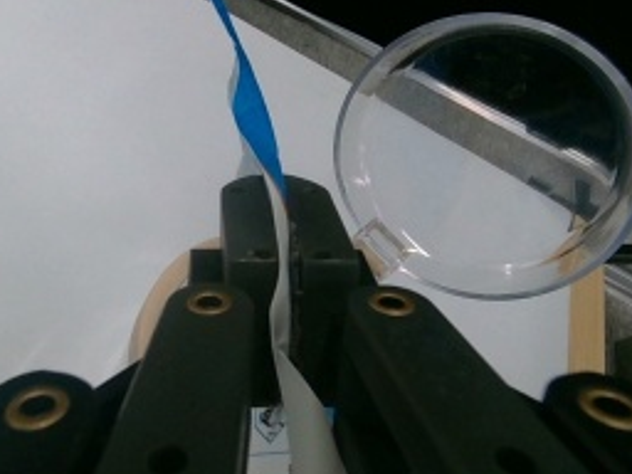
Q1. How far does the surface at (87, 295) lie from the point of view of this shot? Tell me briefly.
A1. The surface at (87, 295) sits 9.2 in from the camera.

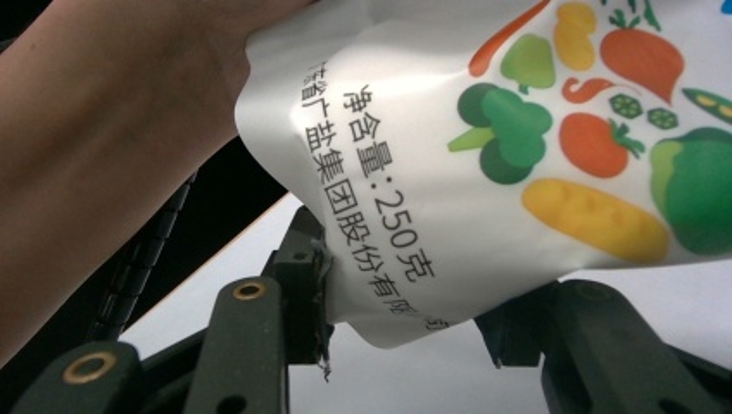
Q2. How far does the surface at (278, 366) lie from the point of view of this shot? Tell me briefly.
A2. The surface at (278, 366) sits 2.2 in from the camera.

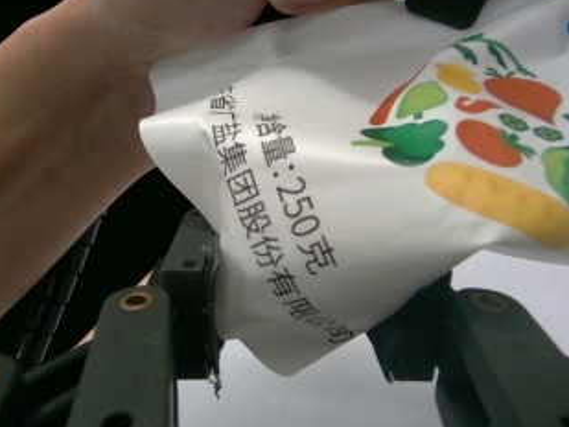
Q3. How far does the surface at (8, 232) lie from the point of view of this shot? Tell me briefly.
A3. The surface at (8, 232) sits 5.8 in from the camera.

